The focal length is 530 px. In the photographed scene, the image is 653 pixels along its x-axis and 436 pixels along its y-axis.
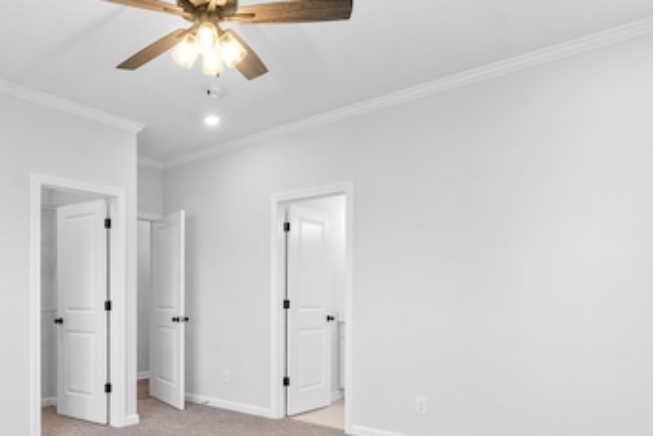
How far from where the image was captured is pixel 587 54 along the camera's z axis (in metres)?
3.74

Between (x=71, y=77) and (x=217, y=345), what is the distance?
2879 mm

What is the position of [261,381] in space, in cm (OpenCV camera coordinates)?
(-63, 157, 490)

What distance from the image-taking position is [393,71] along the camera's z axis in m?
4.00

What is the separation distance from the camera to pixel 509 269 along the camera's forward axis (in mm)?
3823

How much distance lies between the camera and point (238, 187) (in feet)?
17.4

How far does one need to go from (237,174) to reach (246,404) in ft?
7.52

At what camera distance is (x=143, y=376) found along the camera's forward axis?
6353mm

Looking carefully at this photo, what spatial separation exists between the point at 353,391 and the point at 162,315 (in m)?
2.21

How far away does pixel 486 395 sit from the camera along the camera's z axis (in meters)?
3.77

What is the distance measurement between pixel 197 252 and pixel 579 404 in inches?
144

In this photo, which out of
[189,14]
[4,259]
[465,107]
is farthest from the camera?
[465,107]

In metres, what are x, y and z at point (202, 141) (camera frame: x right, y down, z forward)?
(-1.27, -0.75, 5.36)

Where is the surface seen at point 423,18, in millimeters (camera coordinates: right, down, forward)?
(504, -1091, 3287)

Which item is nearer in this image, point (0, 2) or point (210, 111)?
point (0, 2)

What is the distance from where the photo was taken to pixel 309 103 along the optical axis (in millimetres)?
4527

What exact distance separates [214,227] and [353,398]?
2.24 meters

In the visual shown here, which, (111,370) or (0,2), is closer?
(0,2)

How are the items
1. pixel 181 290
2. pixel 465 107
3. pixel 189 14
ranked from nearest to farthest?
pixel 189 14
pixel 465 107
pixel 181 290

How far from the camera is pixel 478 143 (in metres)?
4.06

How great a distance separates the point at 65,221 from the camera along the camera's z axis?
15.6 feet

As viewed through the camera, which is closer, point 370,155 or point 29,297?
point 29,297

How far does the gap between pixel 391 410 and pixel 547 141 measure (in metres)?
2.19
